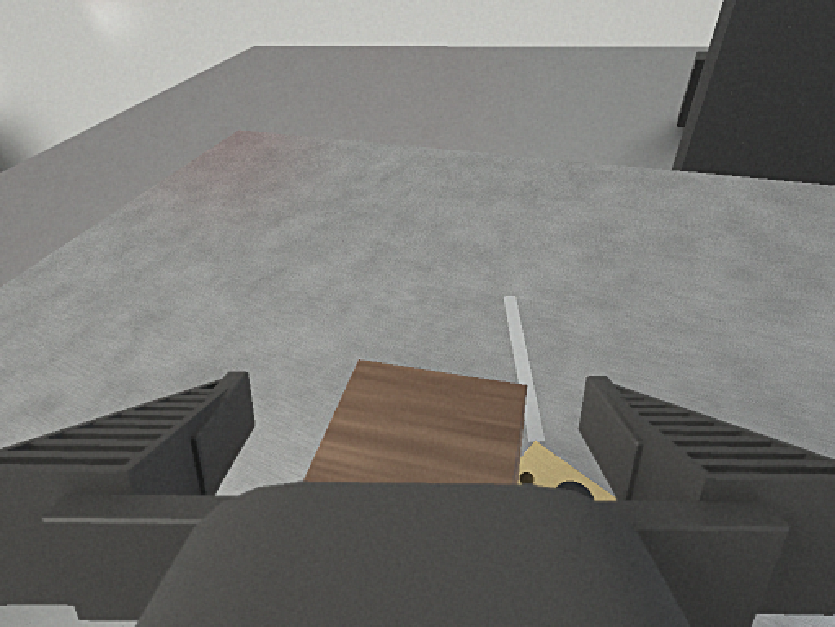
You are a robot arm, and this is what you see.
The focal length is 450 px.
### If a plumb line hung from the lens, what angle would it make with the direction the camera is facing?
~45°.

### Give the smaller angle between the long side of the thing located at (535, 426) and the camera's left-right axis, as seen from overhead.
~89°.

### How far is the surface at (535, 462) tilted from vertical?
~90°.

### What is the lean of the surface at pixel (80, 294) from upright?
~90°.

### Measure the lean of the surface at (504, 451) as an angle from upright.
~90°.

